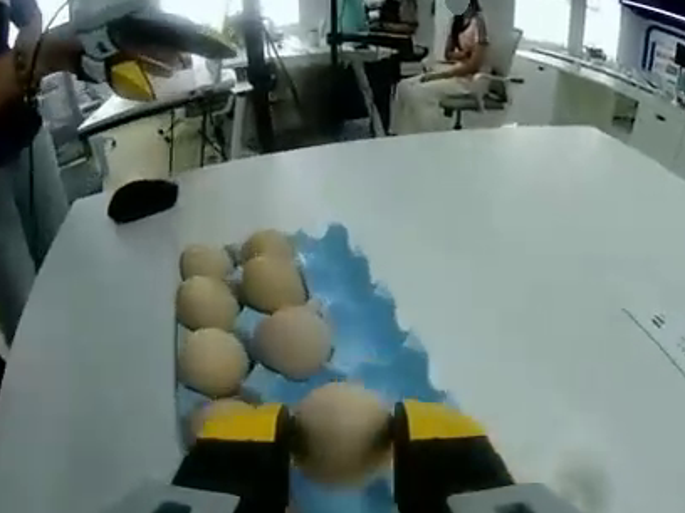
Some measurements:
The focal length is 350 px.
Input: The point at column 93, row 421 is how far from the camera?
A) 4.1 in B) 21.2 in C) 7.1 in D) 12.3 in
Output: C
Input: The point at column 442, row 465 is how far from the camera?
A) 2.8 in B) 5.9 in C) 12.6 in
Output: A
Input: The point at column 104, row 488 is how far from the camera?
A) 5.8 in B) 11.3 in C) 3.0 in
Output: A
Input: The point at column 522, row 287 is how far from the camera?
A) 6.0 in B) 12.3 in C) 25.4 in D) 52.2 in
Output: B
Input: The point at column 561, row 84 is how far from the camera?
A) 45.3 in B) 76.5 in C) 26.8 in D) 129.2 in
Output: B
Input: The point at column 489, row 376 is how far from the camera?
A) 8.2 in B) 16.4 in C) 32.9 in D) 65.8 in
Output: A
